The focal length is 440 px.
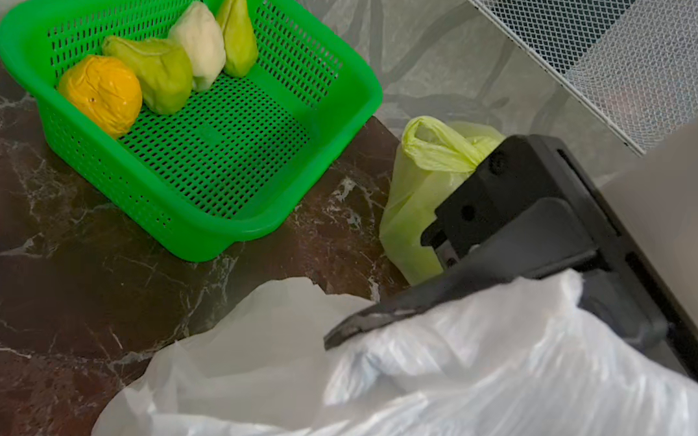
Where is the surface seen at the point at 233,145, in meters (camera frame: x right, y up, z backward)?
(-0.137, 0.079, -0.507)

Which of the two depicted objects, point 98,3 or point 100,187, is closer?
point 100,187

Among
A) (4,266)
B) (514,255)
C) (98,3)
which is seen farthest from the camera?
(98,3)

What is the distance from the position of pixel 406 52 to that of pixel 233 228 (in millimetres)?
540

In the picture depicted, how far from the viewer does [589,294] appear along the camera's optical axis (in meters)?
0.13

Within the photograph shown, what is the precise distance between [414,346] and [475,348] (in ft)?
0.05

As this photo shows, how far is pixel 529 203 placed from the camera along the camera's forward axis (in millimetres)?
158

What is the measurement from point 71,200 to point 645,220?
1.286 ft

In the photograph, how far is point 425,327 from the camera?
112 mm

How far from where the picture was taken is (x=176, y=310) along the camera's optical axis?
1.149ft

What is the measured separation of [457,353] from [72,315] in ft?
1.00

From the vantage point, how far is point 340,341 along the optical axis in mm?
112

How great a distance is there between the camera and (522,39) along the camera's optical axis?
1.888 ft

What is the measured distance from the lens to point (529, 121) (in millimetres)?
711

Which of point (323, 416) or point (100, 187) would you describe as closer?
point (323, 416)

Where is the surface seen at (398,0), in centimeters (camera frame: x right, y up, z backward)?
(6.8, 31.2, -74.1)

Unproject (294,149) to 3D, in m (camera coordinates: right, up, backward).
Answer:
(-0.073, 0.080, -0.563)

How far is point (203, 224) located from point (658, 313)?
0.25 metres

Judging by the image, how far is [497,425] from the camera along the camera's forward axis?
0.11 metres

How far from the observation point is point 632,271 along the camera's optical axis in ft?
0.49

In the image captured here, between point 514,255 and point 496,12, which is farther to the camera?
point 496,12

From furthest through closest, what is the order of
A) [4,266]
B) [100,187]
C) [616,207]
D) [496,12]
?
[496,12] → [100,187] → [4,266] → [616,207]

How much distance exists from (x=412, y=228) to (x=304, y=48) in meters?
0.27
